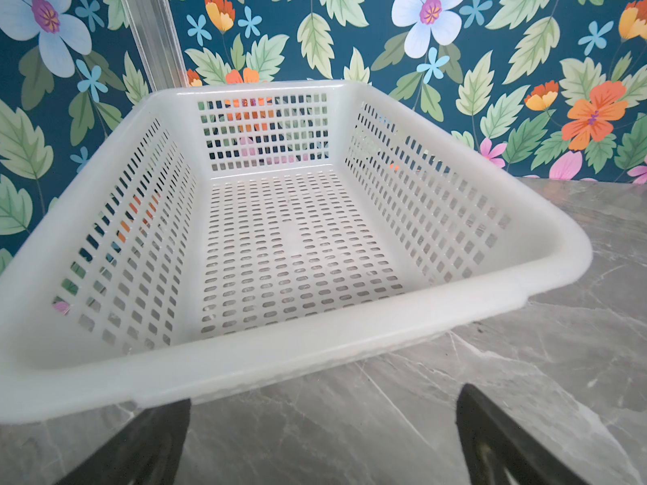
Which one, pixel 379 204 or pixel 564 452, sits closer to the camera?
pixel 564 452

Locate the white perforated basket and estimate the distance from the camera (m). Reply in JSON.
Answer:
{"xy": [557, 251], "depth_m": 0.126}

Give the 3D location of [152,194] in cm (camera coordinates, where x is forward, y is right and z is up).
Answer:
(23.6, -14.8, 3.9)

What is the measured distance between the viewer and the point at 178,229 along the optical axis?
0.259m

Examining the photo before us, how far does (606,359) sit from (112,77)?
1.804ft

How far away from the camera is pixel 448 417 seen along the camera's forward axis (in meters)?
0.171

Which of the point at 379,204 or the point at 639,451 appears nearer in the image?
the point at 639,451

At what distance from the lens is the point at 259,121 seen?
35.8 cm

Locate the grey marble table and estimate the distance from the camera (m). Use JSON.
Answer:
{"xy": [603, 378], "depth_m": 0.189}

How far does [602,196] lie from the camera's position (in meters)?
0.360

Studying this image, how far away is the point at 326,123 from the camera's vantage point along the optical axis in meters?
0.376

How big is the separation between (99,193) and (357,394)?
0.681ft

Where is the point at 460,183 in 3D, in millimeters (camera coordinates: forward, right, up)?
(188, 95, 38)

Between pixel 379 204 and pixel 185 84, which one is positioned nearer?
pixel 379 204

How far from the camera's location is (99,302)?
0.479 feet

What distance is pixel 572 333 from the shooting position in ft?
0.701

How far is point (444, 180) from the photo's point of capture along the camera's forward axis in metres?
0.202

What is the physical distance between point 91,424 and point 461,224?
0.267 meters

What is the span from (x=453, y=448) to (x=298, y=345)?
136 millimetres
